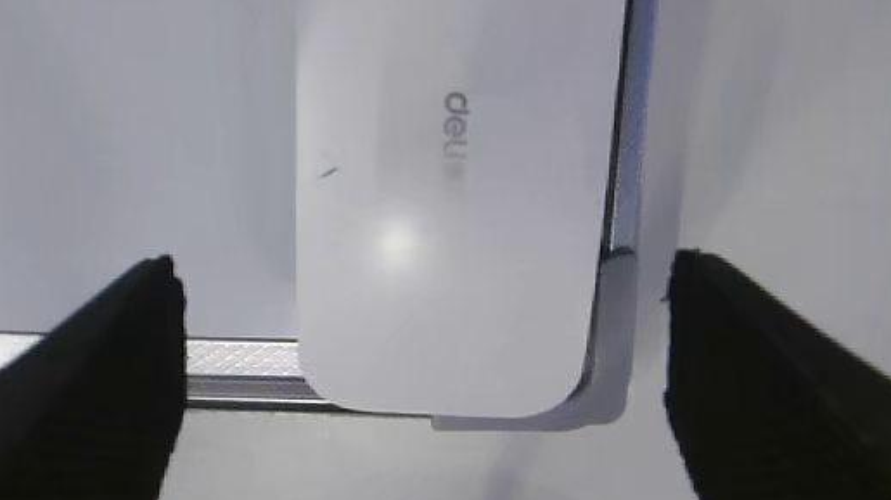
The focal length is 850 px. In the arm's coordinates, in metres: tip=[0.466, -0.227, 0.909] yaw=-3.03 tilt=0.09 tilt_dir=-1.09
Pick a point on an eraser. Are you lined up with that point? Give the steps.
Eraser: pixel (462, 94)
Going straight down, the gripper lands at: (426, 184)
Error right in the picture ≈ 0.007 m
Error up in the picture ≈ 0.018 m
Picture right, in the arm's axes = (cos(yaw), sin(yaw)) = (cos(-3.03), sin(-3.03)) = (-0.994, -0.111)
Picture up, in the arm's axes = (-sin(yaw), cos(yaw)) = (0.111, -0.994)
Move = error right × picture right + error up × picture up = 0.007 × (-0.994, -0.111) + 0.018 × (0.111, -0.994) = (-0.005, -0.019) m
New position = tip + move = (0.466, -0.227) + (-0.005, -0.019) = (0.461, -0.246) m
Length of the move = √((-0.005)² + (-0.019)²) = 0.01965 m
Lined up (within 0.02 m)? 0.01965 < 0.02, so yes
